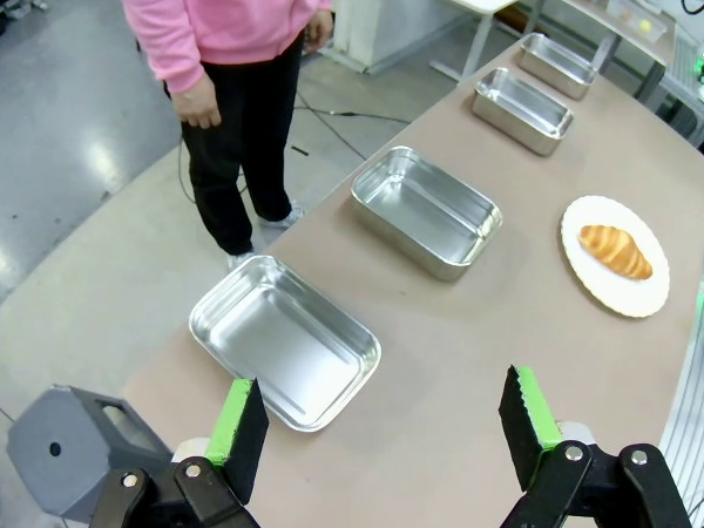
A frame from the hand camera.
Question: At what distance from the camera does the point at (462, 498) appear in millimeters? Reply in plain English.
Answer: 405 millimetres.

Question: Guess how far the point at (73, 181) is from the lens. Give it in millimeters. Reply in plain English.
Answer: It's roughly 1663 millimetres from the lens.

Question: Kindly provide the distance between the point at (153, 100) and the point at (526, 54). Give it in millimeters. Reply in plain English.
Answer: My estimate is 1886 millimetres.

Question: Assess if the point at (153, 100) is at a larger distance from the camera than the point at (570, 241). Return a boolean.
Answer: True

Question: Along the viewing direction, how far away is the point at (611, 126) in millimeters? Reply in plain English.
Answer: Roughly 793 millimetres.

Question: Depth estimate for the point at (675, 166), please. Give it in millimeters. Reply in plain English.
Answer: About 767 millimetres from the camera.

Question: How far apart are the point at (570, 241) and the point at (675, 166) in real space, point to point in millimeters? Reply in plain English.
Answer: Best guess: 495 millimetres.

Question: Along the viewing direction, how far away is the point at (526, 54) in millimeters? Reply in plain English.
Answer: Around 808 millimetres.

